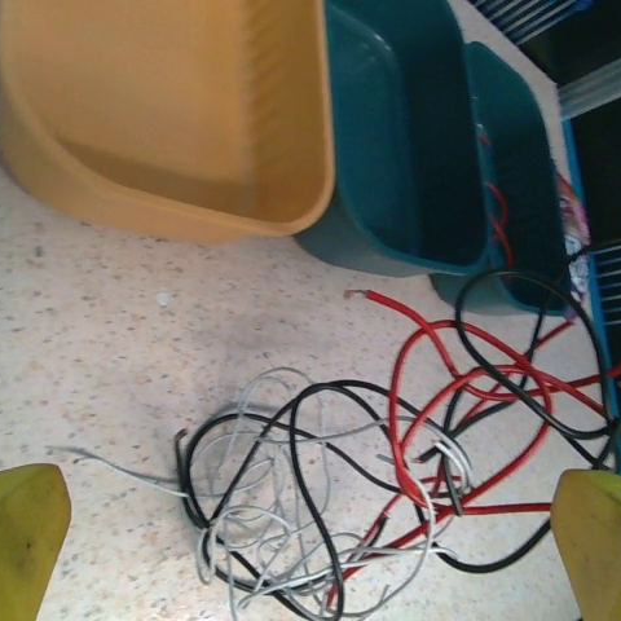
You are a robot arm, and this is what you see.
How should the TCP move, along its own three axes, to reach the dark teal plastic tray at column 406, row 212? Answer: right 81 millimetres / down 46 millimetres / forward 347 millimetres
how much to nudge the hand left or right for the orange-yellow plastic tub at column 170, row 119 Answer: left 81 millimetres
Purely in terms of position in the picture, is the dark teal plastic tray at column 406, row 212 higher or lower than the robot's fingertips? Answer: higher
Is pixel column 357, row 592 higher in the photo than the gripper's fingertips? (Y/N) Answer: N
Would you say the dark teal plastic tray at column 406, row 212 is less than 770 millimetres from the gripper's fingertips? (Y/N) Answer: Y
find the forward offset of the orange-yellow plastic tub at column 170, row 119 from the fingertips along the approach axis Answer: about 236 millimetres
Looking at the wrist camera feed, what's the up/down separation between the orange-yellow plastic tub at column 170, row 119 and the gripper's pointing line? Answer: up 39 millimetres
